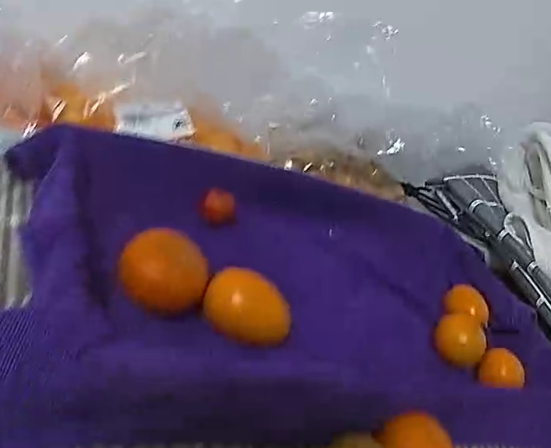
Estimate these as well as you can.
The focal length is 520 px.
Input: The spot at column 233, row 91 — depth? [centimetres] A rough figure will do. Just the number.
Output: 43
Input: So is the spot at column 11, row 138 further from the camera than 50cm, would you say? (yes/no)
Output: no
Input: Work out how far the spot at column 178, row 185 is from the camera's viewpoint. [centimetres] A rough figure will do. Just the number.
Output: 33
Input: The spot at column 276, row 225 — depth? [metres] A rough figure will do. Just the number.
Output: 0.37
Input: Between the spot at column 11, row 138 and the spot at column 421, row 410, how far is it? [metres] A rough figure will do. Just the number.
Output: 0.28
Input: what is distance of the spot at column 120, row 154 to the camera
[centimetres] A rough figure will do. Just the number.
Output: 31
